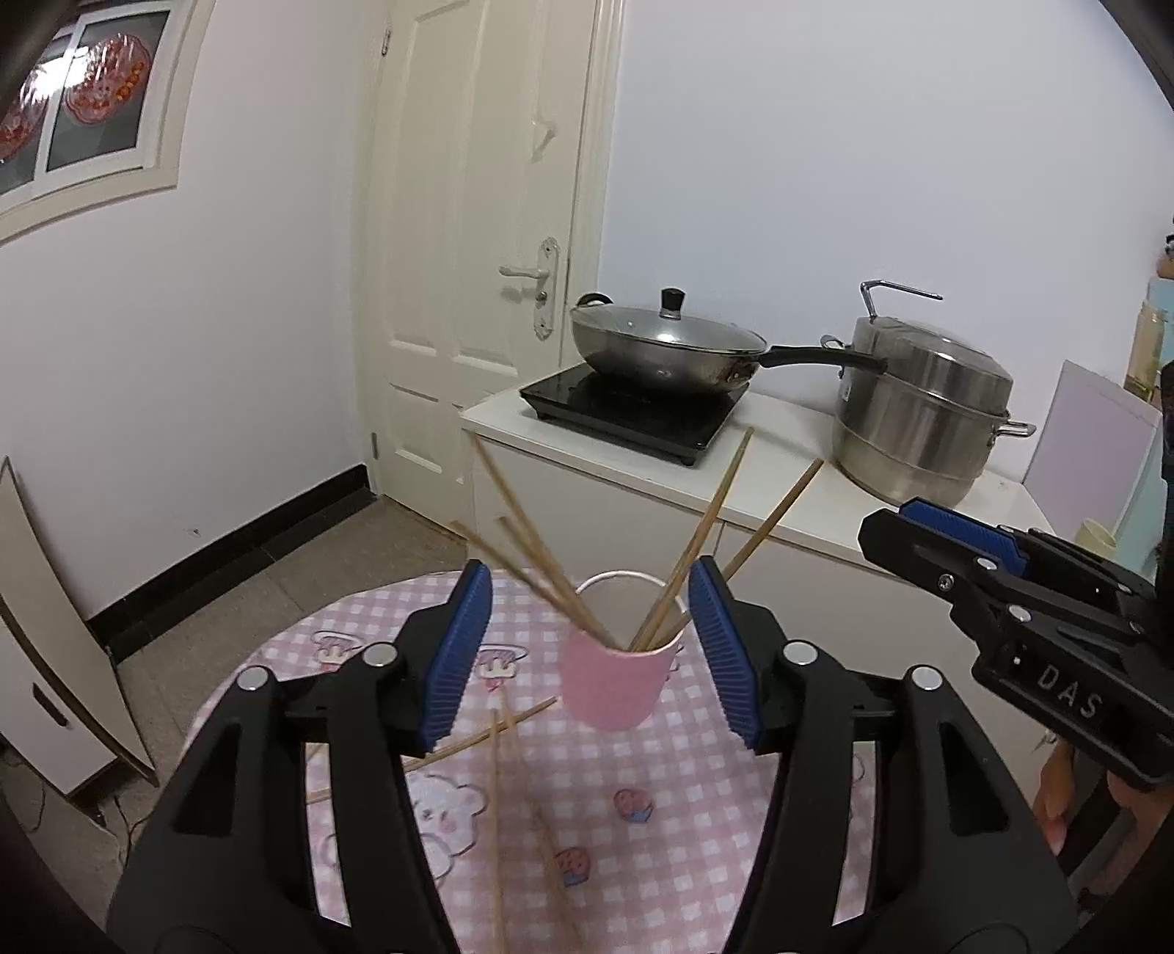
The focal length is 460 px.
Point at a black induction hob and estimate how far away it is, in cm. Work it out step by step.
Position in the image: (666, 425)
Endpoints: (525, 399), (721, 426)
Size in the image = √((721 − 525)² + (426 − 399)²) = 198 px
Real size ≈ 28.1 cm
Depth = focal length × real size / size in the image = 460 × 28.1 / 198 = 65.3 cm
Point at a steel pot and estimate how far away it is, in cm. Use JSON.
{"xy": [915, 432], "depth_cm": 49.3}
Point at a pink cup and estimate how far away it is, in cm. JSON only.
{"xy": [609, 687], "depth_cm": 28.1}
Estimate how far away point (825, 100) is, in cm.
60.6
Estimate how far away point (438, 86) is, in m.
0.97
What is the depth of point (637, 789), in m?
0.27
